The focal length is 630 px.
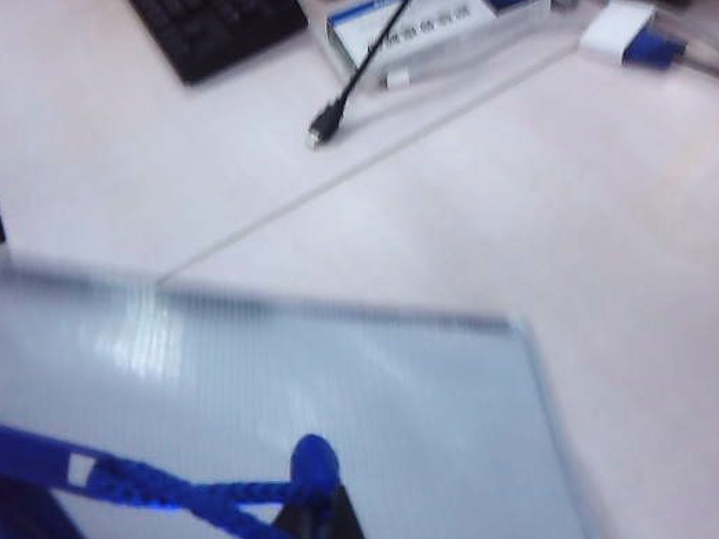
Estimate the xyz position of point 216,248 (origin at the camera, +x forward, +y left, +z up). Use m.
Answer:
(0.472, 0.106, 0.016)

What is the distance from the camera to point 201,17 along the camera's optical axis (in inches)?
23.55

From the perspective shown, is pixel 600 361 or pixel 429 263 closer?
pixel 600 361

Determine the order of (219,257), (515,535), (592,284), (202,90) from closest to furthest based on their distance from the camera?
(515,535) → (592,284) → (219,257) → (202,90)

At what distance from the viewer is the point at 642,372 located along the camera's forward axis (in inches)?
14.04

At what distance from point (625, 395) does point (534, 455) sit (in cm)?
6.3

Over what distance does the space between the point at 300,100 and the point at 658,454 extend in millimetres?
389

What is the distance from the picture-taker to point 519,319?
1.279 feet

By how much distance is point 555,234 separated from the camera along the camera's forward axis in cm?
42.0

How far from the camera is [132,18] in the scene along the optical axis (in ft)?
2.208

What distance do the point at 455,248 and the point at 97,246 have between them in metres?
0.275

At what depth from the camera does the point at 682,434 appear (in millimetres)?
334

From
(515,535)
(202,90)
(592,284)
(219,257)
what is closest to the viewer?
(515,535)

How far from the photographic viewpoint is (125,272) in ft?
1.554

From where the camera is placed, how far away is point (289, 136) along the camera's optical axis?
0.524m

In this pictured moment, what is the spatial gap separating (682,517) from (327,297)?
0.240 metres

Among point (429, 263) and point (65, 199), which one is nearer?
point (429, 263)

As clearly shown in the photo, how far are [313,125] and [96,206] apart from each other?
0.615 feet

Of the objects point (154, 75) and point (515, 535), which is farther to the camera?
point (154, 75)

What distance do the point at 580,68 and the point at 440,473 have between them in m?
0.345

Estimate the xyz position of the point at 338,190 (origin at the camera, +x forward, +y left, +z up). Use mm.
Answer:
(481, 16, 61)

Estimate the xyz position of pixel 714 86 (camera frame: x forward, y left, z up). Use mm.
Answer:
(466, -270, 139)

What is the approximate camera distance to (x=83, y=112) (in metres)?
0.594
